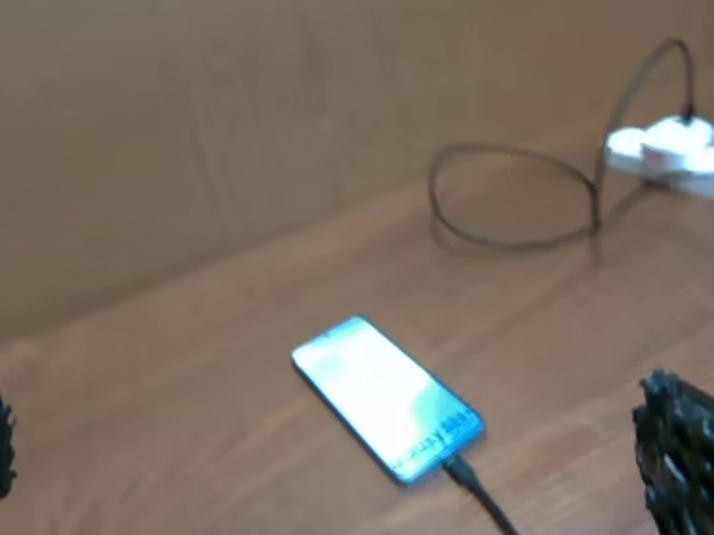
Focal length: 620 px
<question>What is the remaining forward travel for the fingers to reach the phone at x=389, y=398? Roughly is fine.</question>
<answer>27 cm from the fingertips.</answer>
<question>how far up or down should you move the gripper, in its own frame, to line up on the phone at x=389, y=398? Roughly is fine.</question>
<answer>You'd move 27 cm down.</answer>
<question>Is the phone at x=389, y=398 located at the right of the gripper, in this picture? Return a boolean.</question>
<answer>true</answer>
